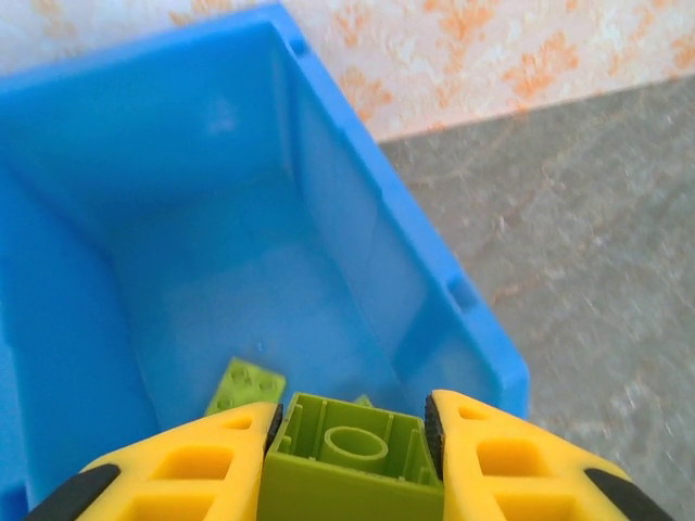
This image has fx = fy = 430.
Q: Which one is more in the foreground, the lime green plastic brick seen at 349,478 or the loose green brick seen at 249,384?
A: the lime green plastic brick
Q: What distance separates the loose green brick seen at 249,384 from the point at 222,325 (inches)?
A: about 1.7 inches
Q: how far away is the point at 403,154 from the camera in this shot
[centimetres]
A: about 31.5 centimetres
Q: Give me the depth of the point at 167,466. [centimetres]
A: about 6.6 centimetres
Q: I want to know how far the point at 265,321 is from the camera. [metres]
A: about 0.249 metres
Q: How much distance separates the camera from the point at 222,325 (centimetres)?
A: about 24.7 centimetres
